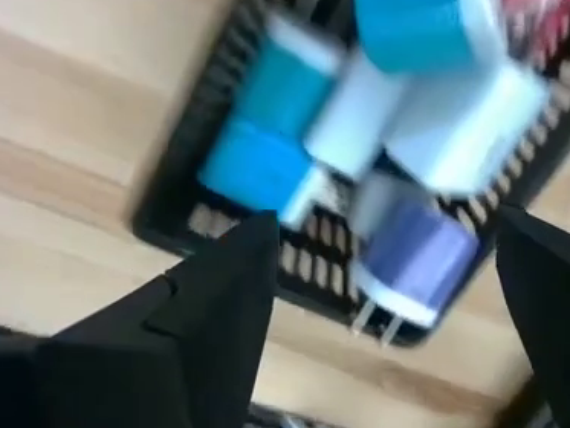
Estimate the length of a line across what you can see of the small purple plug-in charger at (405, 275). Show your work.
Real span ≈ 3.3 cm
Endpoints: (367, 249), (447, 305)
Apparent span = √((447 − 367)² + (305 − 249)²) = 98 px
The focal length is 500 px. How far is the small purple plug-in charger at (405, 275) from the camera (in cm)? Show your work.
Distance = focal length × real span ÷ apparent span = 500 × 3.3 ÷ 98 = 16.8 cm
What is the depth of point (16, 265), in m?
0.225
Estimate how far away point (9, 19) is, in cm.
18.3
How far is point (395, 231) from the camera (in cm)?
17.2
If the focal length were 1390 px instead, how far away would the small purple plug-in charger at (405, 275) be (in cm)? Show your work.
Distance = focal length × real span ÷ apparent span = 1390 × 3.3 ÷ 98 = 46.8 cm
